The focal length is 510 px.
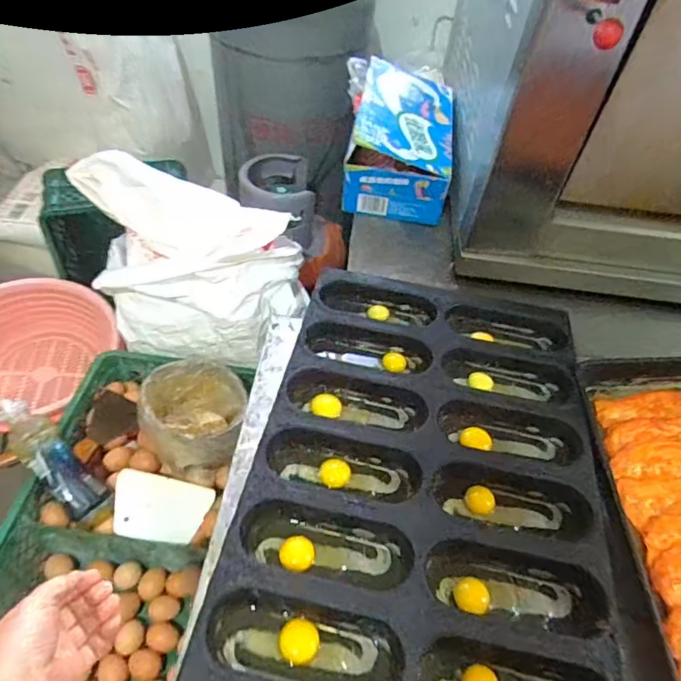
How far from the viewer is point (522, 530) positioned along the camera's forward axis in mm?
595

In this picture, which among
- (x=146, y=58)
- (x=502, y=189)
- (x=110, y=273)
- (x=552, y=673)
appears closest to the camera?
(x=552, y=673)

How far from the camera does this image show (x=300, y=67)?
1.21 metres

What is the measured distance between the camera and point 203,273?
887 millimetres

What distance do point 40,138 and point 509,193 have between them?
6.197 feet

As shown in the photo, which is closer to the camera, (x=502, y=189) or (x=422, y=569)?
(x=422, y=569)

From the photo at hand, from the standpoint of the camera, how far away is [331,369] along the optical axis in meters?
0.70

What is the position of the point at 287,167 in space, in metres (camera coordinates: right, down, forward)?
(-0.130, -0.422, 1.250)

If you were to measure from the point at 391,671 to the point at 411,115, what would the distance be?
961 millimetres

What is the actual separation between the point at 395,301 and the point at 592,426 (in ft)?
1.10

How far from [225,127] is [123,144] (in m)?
0.38

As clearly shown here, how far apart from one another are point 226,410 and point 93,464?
25.3 centimetres

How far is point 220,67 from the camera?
4.083ft

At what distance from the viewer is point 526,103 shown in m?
0.71

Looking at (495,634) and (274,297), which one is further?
(274,297)

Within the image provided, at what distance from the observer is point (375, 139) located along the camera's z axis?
96.5 centimetres

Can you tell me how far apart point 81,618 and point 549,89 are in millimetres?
819

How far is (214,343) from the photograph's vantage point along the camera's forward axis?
0.93m

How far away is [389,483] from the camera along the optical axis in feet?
2.06

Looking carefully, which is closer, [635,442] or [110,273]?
[635,442]

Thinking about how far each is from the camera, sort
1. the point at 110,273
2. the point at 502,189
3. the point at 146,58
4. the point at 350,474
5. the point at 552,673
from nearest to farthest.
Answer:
the point at 552,673, the point at 350,474, the point at 502,189, the point at 110,273, the point at 146,58

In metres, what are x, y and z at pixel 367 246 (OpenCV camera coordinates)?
(0.053, -0.184, 1.004)

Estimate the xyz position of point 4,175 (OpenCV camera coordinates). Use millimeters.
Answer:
(-1302, -639, 1983)
